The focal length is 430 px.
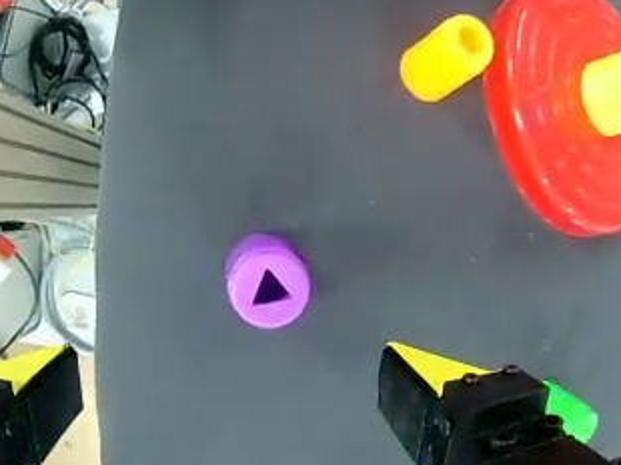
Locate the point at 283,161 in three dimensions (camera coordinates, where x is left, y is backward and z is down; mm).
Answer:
(13, -211, -36)

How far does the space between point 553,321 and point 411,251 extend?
0.12 m

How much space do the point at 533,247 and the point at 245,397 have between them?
0.19 metres

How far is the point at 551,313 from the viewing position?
237mm

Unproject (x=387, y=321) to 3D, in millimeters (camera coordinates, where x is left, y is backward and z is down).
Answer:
(-42, -222, 48)

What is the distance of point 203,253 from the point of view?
20.9 centimetres

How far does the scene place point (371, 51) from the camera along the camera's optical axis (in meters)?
0.21

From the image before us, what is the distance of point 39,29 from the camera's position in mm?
675

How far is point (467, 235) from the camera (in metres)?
0.23

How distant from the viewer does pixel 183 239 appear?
0.21 meters

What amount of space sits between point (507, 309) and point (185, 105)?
0.708 ft

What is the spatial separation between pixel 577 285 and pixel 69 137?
0.73m

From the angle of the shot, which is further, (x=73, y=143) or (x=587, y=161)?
(x=73, y=143)

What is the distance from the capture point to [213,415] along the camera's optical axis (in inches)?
8.42

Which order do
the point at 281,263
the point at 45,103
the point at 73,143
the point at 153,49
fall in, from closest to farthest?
1. the point at 281,263
2. the point at 153,49
3. the point at 73,143
4. the point at 45,103

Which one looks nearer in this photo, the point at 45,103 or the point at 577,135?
the point at 577,135

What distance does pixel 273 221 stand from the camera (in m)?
0.21

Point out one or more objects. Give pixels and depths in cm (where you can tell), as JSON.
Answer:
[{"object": "purple cylinder", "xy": [267, 283], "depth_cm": 16.0}, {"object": "green cylinder", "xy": [569, 411]}]
